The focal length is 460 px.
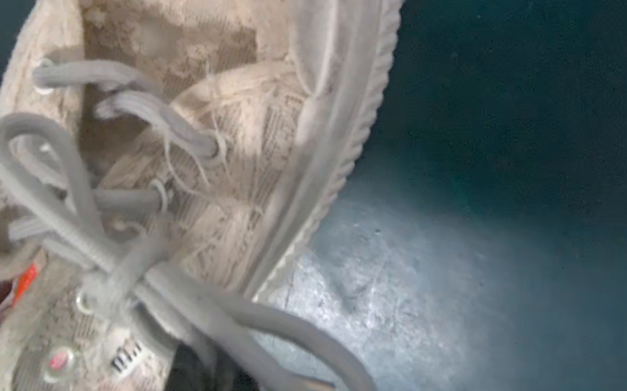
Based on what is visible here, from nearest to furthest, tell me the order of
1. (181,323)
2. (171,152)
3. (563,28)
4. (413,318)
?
(181,323), (171,152), (563,28), (413,318)

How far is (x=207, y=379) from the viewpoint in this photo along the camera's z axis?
3.26 inches

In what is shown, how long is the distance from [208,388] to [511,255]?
4.00 inches

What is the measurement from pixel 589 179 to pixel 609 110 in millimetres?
18

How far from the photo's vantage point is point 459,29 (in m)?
0.14

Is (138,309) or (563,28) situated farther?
(563,28)

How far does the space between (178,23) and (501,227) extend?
0.344 feet

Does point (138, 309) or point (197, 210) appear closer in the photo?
point (138, 309)

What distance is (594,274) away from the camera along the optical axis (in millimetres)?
150

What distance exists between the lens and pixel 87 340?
0.11m

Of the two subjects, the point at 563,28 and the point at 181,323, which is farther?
the point at 563,28

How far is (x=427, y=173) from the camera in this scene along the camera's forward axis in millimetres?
150

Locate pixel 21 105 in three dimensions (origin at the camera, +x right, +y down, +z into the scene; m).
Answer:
(-0.076, -0.021, 0.104)

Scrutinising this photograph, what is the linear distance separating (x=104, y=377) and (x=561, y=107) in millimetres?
136

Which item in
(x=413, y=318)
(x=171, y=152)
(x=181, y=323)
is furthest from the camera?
(x=413, y=318)

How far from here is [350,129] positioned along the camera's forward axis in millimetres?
119

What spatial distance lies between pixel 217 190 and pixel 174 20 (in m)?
0.04

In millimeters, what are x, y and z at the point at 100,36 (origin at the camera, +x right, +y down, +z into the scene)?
(-57, -40, 110)

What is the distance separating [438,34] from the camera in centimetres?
13.9

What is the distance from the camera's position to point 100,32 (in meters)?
0.11

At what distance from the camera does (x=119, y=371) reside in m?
0.11

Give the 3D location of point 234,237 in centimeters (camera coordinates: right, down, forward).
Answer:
(-1.9, 0.9, 11.0)

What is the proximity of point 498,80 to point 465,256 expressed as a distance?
48 mm
